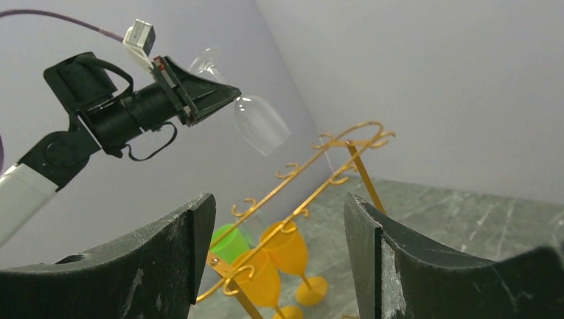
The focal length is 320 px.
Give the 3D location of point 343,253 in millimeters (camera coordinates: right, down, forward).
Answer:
(145, 219, 740)

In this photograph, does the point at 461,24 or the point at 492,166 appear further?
the point at 492,166

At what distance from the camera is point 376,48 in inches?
27.93

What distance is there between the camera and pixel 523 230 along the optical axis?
569mm

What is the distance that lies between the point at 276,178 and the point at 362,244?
878 mm

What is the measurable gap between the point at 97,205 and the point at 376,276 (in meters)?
0.780

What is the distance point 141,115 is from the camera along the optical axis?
1.479 ft

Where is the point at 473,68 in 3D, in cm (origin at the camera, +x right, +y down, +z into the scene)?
(35.1, -16.6, 57.3)

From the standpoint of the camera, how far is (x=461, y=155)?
69.2 cm

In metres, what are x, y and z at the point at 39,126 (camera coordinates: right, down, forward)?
(-0.501, -0.068, 0.669)

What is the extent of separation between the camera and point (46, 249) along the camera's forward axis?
0.682 m

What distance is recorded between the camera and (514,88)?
538mm

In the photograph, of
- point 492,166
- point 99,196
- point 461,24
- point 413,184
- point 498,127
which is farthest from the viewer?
point 413,184

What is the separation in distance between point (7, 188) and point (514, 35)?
740 mm

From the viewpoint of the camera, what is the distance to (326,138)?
1.043 m

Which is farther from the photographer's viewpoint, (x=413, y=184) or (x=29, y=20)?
(x=413, y=184)

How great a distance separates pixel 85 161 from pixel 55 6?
467 mm

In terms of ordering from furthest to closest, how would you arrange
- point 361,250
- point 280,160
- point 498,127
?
point 280,160
point 498,127
point 361,250

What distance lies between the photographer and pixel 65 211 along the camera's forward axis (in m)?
0.697

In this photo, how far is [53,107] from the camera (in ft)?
2.234

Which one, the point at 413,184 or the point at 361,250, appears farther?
the point at 413,184

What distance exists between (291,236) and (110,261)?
59.1 centimetres

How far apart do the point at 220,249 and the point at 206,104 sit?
0.344m
